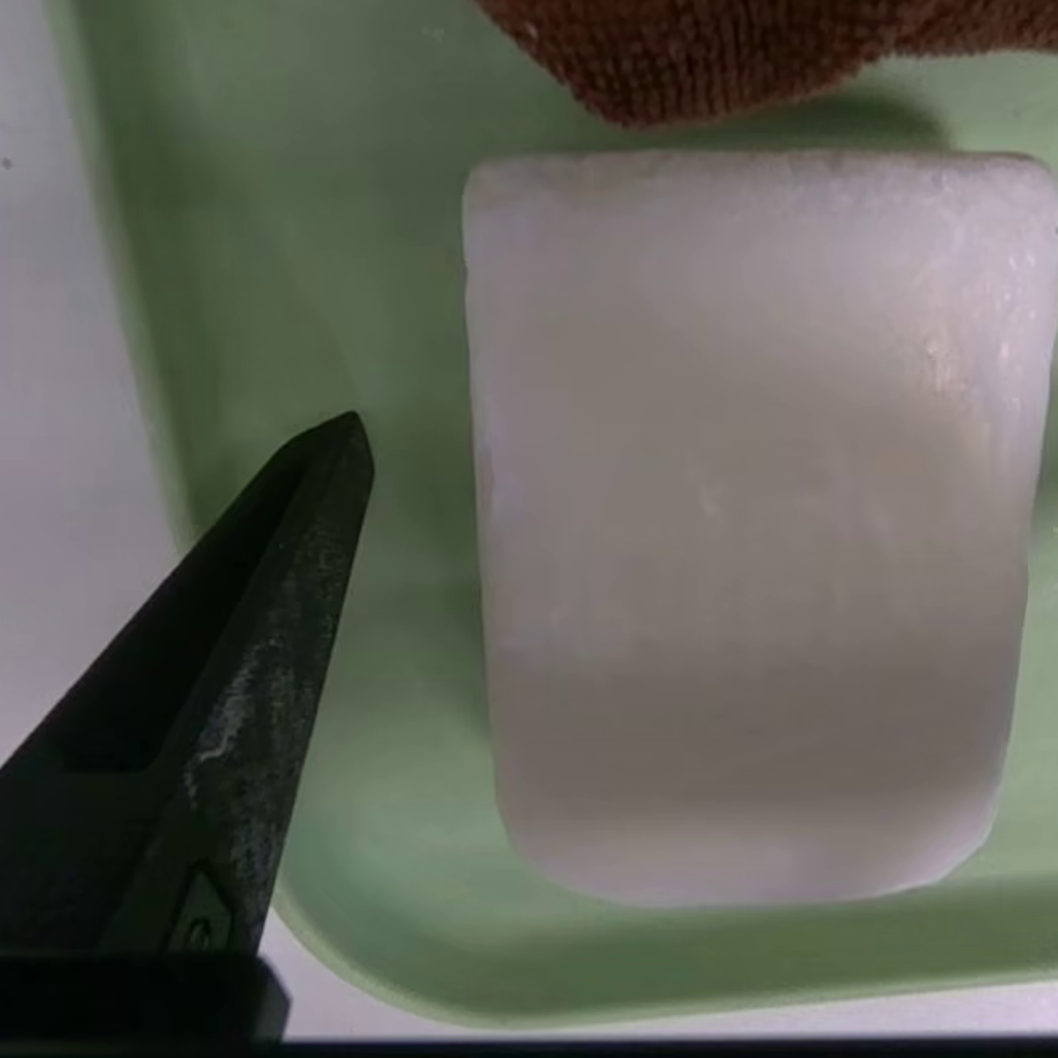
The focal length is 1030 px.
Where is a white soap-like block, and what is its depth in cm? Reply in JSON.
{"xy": [760, 318], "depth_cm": 9.5}
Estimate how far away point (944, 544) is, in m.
0.103
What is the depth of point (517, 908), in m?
0.148
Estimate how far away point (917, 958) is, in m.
0.151
